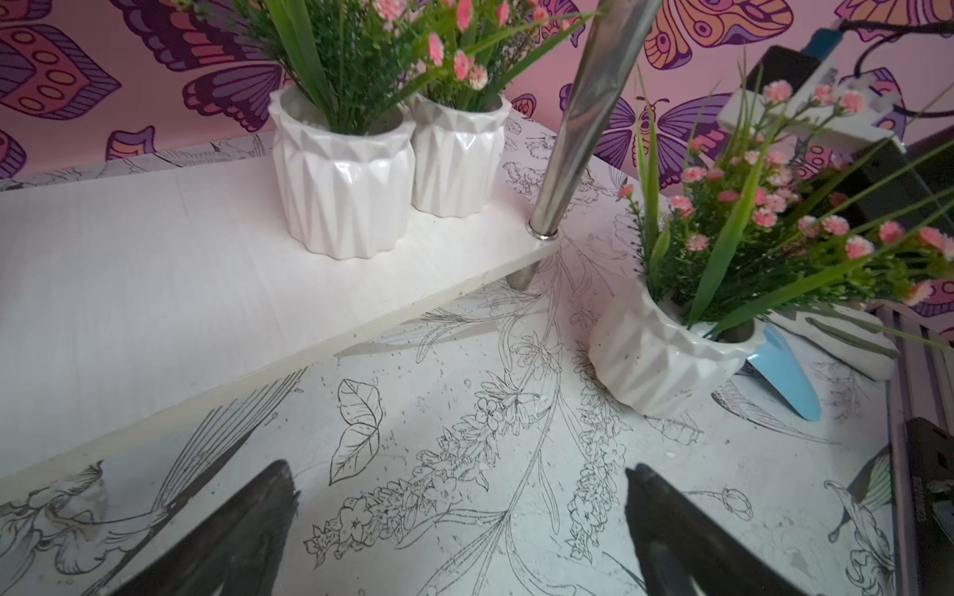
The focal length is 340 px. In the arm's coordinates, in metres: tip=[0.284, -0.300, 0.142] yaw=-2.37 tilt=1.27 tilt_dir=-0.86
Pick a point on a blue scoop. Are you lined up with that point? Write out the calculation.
Blue scoop: at (773, 361)
Spot straight below the gripper: (419, 565)
Offset right in the picture ~ 0.318 m
Offset up in the picture ~ 0.146 m
Picture right, in the arm's axes = (cos(yaw), sin(yaw)) = (cos(-2.37), sin(-2.37)) = (-0.717, -0.697)
Picture up, in the arm's axes = (-sin(yaw), cos(yaw)) = (0.697, -0.717)
Move = offset right * picture right + offset up * picture up = 0.318 * (-0.717, -0.697) + 0.146 * (0.697, -0.717) = (-0.126, -0.326) m
New position = tip + move = (0.284, -0.300) + (-0.126, -0.326) = (0.158, -0.626) m
Distance to move = sqrt((-0.126)**2 + (-0.326)**2) = 0.350 m
Lined up (within 0.02 m)? 0.350 >= 0.02, so no
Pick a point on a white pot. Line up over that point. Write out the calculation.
White pot: at (346, 179)
Spot straight below the gripper: (419, 565)
Offset right in the picture ~ -0.066 m
Offset up in the picture ~ 0.148 m
Picture right, in the arm's axes = (cos(yaw), sin(yaw)) = (cos(-2.37), sin(-2.37)) = (-0.717, -0.697)
Picture up, in the arm's axes = (-sin(yaw), cos(yaw)) = (0.697, -0.717)
Move = offset right * picture right + offset up * picture up = -0.066 * (-0.717, -0.697) + 0.148 * (0.697, -0.717) = (0.150, -0.060) m
New position = tip + move = (0.284, -0.300) + (0.150, -0.060) = (0.434, -0.360) m
Distance to move = sqrt(0.150**2 + (-0.060)**2) = 0.162 m
Lined up before moving (within 0.02 m)? 0.162 >= 0.02, so no
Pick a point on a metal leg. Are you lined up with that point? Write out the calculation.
Metal leg: at (621, 28)
Spot straight below the gripper: (419, 565)
Offset right in the picture ~ 0.083 m
Offset up in the picture ~ 0.211 m
Picture right, in the arm's axes = (cos(yaw), sin(yaw)) = (cos(-2.37), sin(-2.37)) = (-0.717, -0.697)
Picture up, in the arm's axes = (-sin(yaw), cos(yaw)) = (0.697, -0.717)
Move = offset right * picture right + offset up * picture up = 0.083 * (-0.717, -0.697) + 0.211 * (0.697, -0.717) = (0.088, -0.209) m
New position = tip + move = (0.284, -0.300) + (0.088, -0.209) = (0.372, -0.509) m
Distance to move = sqrt(0.088**2 + (-0.209)**2) = 0.227 m
Lined up (within 0.02 m)? 0.227 >= 0.02, so no
